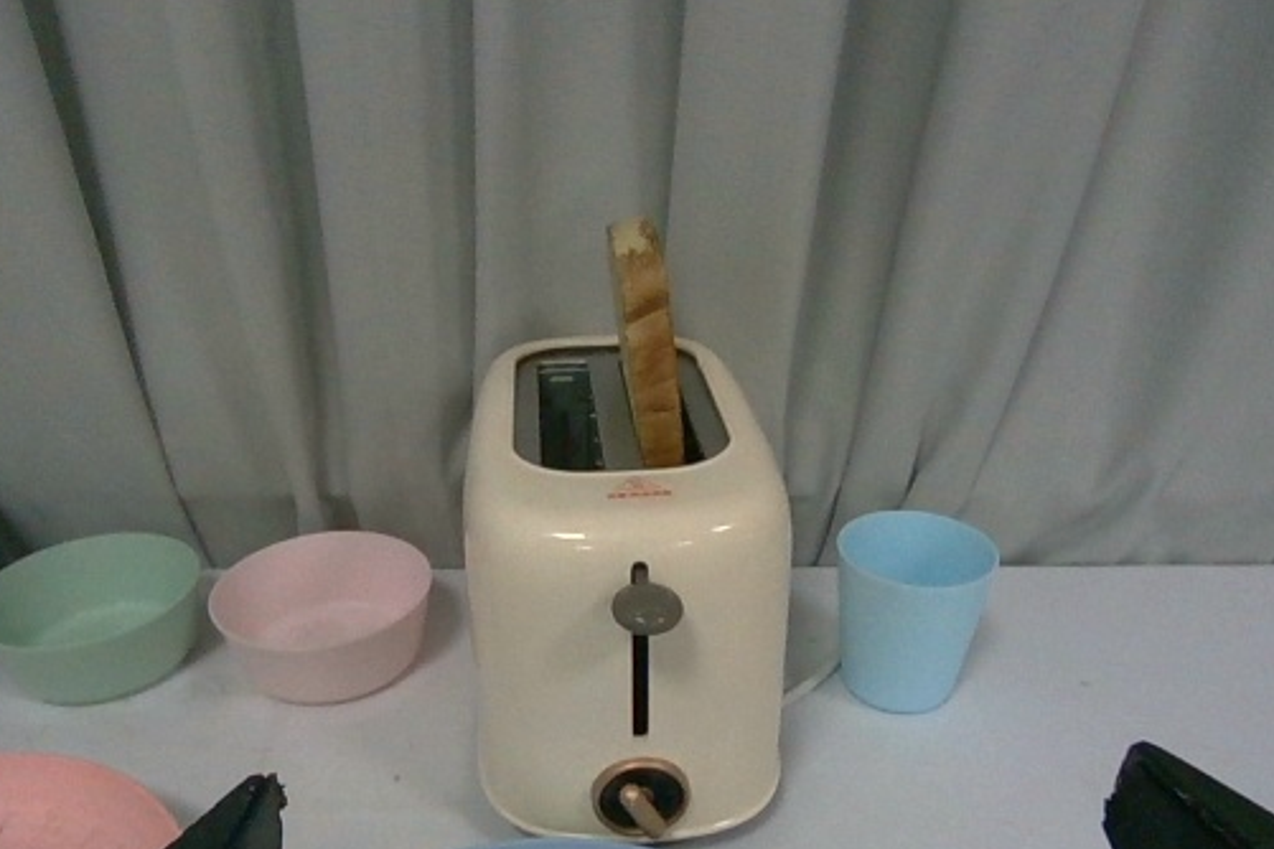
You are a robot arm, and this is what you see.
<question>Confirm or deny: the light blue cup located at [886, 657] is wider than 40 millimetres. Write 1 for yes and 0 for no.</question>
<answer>1</answer>
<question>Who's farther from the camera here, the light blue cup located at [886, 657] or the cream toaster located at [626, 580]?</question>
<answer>I'd go with the light blue cup.</answer>
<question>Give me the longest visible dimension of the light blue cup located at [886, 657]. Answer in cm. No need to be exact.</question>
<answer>Estimated 10 centimetres.</answer>
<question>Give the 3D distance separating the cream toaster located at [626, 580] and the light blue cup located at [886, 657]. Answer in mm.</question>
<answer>~191 millimetres</answer>
